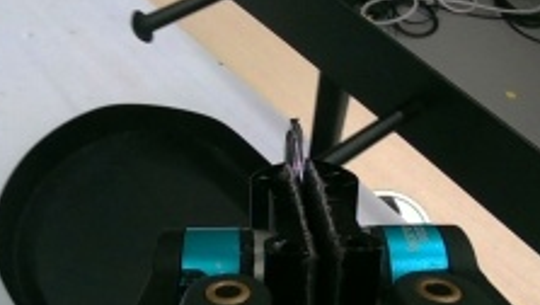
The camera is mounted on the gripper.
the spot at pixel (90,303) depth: 11.3 in
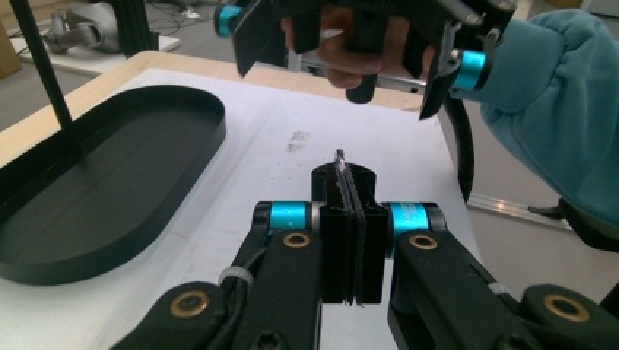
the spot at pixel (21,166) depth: 12.0 in
